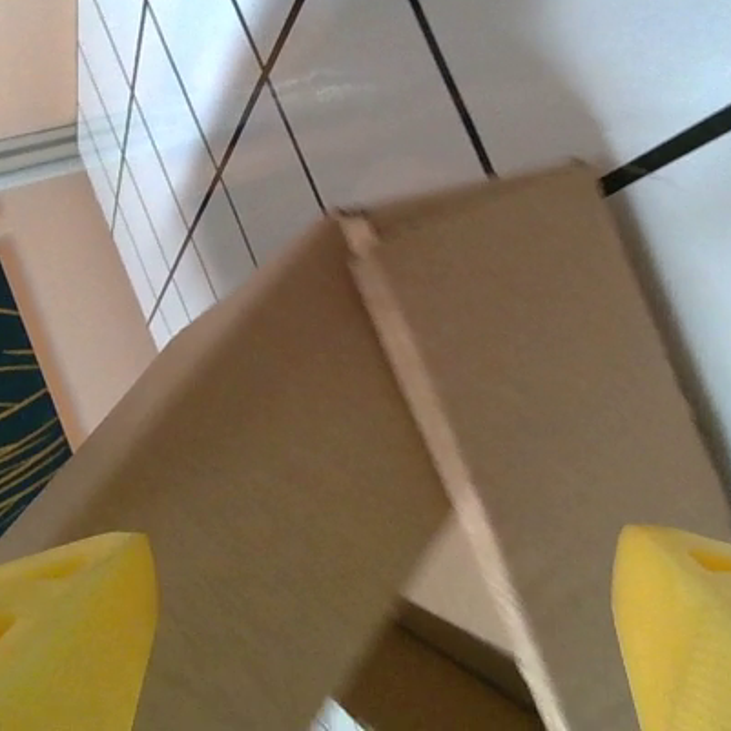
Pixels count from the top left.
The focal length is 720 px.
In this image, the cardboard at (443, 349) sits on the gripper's right.
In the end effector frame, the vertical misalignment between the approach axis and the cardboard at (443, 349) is 0.011 m up.
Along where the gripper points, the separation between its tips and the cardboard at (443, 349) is 0.038 m.
